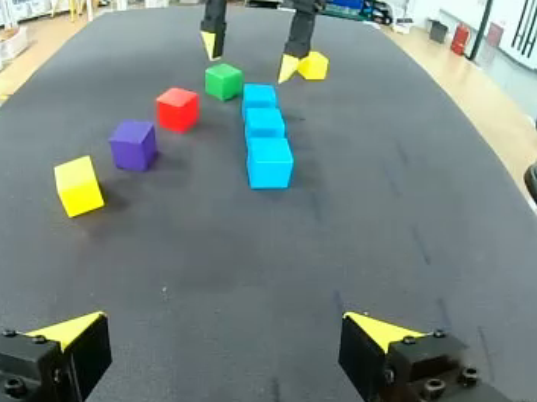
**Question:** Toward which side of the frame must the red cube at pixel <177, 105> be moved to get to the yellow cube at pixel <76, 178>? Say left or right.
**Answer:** Left.

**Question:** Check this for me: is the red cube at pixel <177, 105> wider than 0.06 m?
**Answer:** No.

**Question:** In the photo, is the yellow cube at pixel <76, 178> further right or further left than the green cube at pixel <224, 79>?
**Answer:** Left.

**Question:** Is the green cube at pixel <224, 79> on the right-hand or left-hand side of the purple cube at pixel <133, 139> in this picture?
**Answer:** Right.

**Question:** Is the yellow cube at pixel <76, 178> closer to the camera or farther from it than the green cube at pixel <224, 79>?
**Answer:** Closer.

